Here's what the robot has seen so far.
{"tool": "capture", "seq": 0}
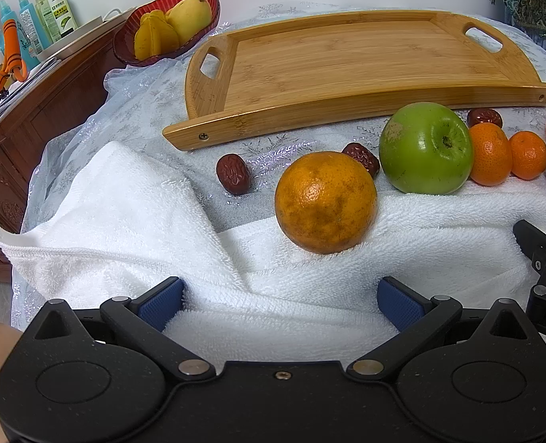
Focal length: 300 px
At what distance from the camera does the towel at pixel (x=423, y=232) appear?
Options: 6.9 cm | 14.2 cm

14.2 cm

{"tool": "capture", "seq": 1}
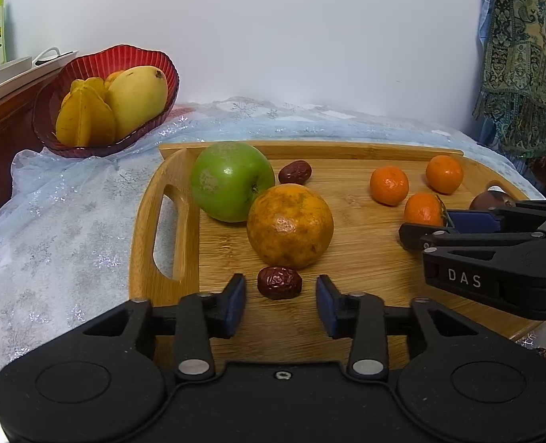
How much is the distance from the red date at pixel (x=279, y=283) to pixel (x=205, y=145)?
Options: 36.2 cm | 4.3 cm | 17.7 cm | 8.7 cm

17.7 cm

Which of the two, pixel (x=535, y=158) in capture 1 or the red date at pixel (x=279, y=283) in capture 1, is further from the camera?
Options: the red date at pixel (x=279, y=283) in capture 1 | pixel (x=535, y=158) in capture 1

pixel (x=535, y=158) in capture 1

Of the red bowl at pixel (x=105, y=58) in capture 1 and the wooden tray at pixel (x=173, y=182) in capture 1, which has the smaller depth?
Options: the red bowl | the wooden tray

the wooden tray

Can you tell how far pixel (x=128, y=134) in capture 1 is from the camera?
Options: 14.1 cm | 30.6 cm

30.6 cm

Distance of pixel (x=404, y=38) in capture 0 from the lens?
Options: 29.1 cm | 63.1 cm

29.1 cm

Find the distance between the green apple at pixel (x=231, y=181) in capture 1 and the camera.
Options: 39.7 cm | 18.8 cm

18.8 cm

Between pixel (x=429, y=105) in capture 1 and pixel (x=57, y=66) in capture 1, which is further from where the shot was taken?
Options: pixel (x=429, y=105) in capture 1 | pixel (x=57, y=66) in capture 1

pixel (x=429, y=105) in capture 1

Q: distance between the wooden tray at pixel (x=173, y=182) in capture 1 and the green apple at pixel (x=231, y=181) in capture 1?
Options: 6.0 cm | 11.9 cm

6.0 cm

